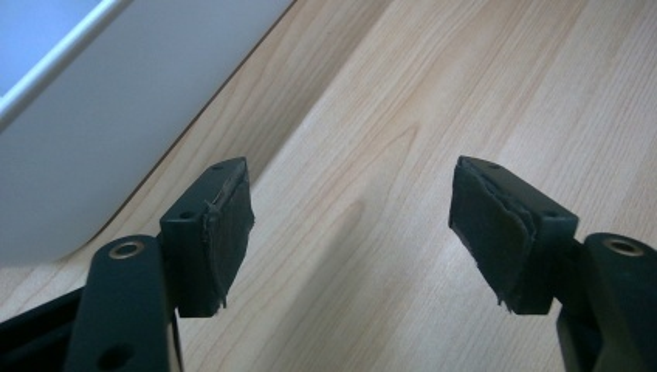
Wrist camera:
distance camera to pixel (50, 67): 0.086 m
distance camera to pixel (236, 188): 0.083 m
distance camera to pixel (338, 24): 0.186 m
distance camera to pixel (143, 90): 0.121 m
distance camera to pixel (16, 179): 0.097 m
